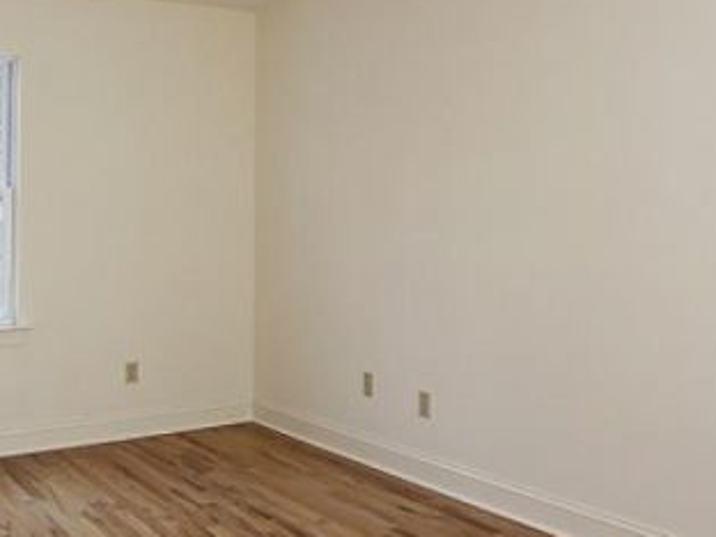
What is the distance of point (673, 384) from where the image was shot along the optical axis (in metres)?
3.24

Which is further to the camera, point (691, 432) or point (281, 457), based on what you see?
point (281, 457)

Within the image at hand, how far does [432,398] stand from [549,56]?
1626mm

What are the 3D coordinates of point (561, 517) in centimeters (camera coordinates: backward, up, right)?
(-363, -97, 78)

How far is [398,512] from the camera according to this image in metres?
3.87

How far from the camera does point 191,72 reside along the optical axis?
520cm

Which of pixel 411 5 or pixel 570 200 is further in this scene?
pixel 411 5

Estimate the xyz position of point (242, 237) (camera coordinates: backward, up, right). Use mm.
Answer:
(-5464, 194, -727)

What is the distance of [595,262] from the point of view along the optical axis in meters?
3.48

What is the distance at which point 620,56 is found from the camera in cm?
335

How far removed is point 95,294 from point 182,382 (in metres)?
0.77

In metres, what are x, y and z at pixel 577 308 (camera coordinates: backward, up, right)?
(-3.56, -0.15, 0.83)

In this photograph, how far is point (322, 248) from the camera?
4.92 metres

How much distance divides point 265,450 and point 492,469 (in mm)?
1405

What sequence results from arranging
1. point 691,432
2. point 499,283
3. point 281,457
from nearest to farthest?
point 691,432 → point 499,283 → point 281,457

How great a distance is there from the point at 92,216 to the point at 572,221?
2679 mm

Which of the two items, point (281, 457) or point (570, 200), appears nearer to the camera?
point (570, 200)

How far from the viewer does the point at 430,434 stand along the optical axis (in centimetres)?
423

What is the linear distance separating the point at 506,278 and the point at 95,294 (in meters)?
2.37

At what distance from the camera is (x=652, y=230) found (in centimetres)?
327

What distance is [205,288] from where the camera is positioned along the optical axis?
5.33 metres

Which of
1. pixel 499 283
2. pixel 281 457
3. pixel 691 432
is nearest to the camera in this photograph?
pixel 691 432

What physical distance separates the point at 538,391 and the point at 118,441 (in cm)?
246
